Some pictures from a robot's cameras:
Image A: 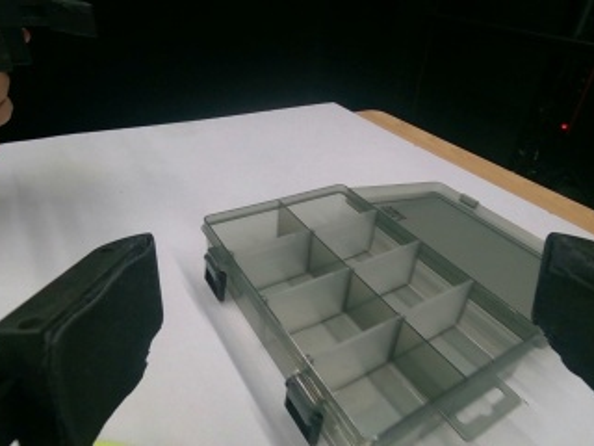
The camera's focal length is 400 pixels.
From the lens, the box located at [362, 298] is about 25.7 cm away.
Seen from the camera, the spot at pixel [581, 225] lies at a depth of 42.7 cm.
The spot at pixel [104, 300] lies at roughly 6.8 cm from the camera.
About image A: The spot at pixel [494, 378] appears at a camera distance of 20.0 cm.
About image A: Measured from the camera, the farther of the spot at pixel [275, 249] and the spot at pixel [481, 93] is the spot at pixel [481, 93].
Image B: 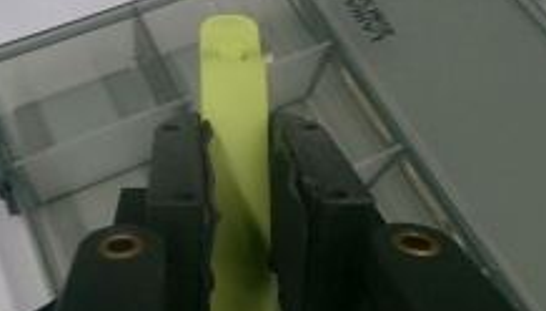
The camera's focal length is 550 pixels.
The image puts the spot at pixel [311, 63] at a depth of 22.1 cm.
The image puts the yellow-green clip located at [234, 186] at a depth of 9.0 cm.
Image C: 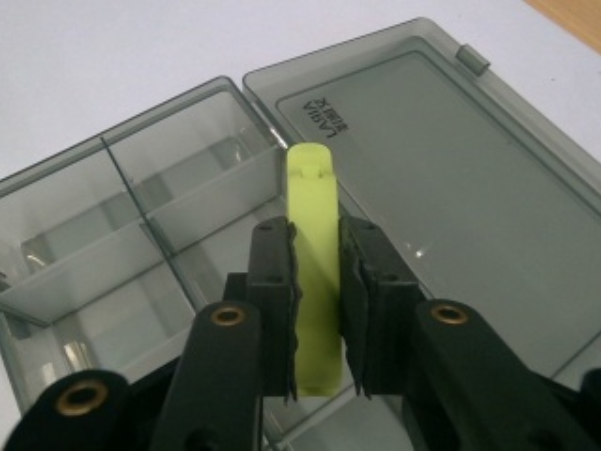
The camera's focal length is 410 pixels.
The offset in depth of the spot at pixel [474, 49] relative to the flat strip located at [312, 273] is 15.5 cm.
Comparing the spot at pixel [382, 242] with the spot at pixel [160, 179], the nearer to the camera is the spot at pixel [382, 242].
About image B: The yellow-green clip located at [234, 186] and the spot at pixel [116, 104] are 15.9 cm apart.
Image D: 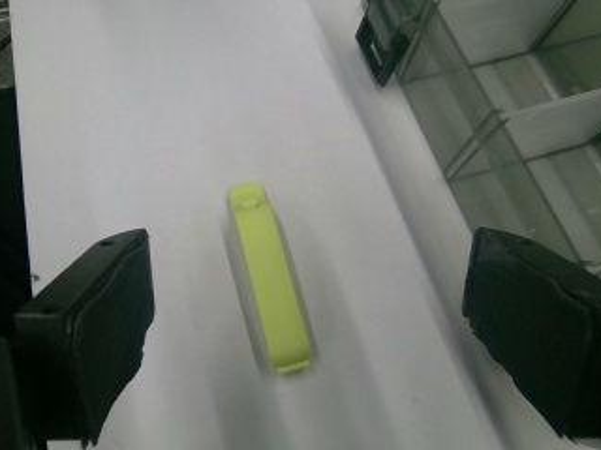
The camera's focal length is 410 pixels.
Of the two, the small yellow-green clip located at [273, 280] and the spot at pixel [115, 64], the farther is the spot at pixel [115, 64].
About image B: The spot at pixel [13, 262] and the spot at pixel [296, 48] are 14.7 cm apart.
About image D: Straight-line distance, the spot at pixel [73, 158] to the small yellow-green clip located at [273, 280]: 9.3 cm.
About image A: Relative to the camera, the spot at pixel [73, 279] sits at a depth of 6.9 cm.
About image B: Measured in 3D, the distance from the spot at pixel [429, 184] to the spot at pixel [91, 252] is 15.4 cm.
